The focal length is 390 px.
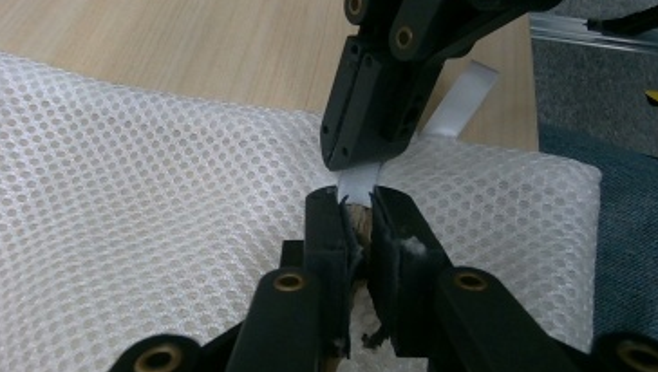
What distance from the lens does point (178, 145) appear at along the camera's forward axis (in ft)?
0.446

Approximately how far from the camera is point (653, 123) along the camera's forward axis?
3.183ft

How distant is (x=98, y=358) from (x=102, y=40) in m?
0.130

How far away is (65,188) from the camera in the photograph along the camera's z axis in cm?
12.9

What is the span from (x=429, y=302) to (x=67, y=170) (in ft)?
0.413

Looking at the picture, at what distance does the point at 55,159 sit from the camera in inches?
5.25

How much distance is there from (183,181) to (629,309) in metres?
0.185

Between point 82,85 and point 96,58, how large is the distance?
0.062ft

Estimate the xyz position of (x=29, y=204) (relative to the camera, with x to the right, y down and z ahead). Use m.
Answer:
(-0.098, 0.006, 0.126)

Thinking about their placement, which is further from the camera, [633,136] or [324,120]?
[633,136]

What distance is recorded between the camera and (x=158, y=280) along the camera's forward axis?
114 millimetres

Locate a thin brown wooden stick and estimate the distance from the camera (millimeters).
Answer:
[357, 217], 104 millimeters

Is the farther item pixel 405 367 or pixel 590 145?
pixel 590 145

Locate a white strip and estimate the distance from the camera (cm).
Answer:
[458,102], 12.8 cm

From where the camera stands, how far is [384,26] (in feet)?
0.342

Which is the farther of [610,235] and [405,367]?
[610,235]

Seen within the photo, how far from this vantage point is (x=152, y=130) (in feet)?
0.454

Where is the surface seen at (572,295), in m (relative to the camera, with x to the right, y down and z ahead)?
(0.060, 0.027, 0.096)

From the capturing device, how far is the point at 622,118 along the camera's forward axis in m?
0.975
